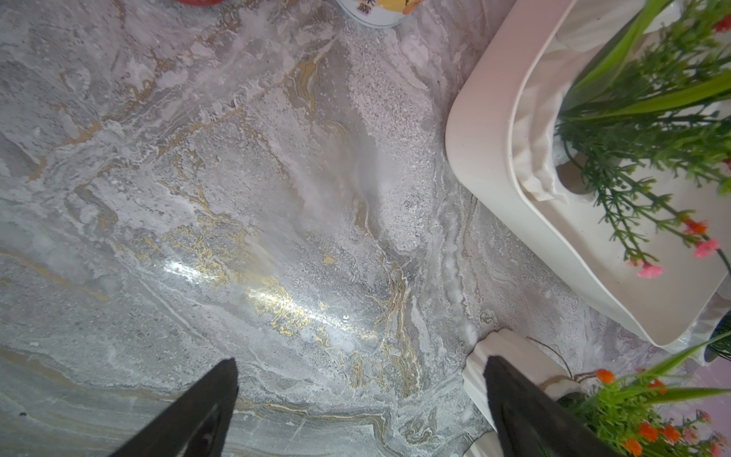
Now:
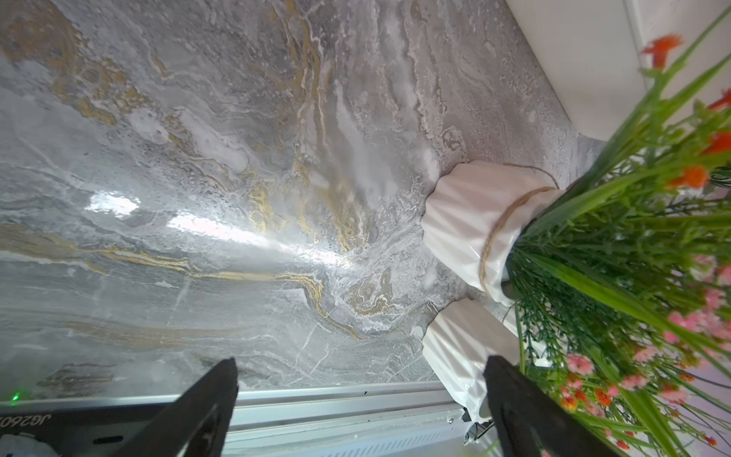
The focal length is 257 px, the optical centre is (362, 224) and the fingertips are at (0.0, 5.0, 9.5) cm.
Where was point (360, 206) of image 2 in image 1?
[419, 365]
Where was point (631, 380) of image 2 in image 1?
out of view
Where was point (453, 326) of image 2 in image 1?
[483, 454]
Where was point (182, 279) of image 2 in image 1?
[301, 420]
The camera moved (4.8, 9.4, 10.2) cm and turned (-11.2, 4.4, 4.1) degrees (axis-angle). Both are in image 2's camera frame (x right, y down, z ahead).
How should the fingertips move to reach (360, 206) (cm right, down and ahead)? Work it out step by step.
Same point in image 1: (419, 365)
Lens distortion: small, but non-square pixels can throw off triangulation
Estimated depth ≈ 19.8 cm
Right of the camera = (x - centre x) × depth / focal length = (360 - 362) × 19.8 / 257 = -0.2 cm
Down from the camera = (y - centre y) × depth / focal length = (206 - 224) × 19.8 / 257 = -1.4 cm
Offset = (right, down, depth) - fingertips = (-0.2, -1.4, 19.8) - (0.0, 5.0, 9.5) = (-0.2, -6.4, 10.3) cm
If I closed now, would that point be between the fingertips? no
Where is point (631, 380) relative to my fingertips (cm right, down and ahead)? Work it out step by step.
Same point in image 1: out of view, so can't triangulate
Estimated depth ≈ 12.4 cm
Right of the camera ≈ 13.1 cm
Down from the camera ≈ 7.1 cm
Offset = (right, down, depth) - fingertips = (13.1, 7.1, 12.4) - (0.0, 5.0, 9.5) = (13.1, 2.1, 2.9) cm
If I closed now, would that point be between the fingertips? no
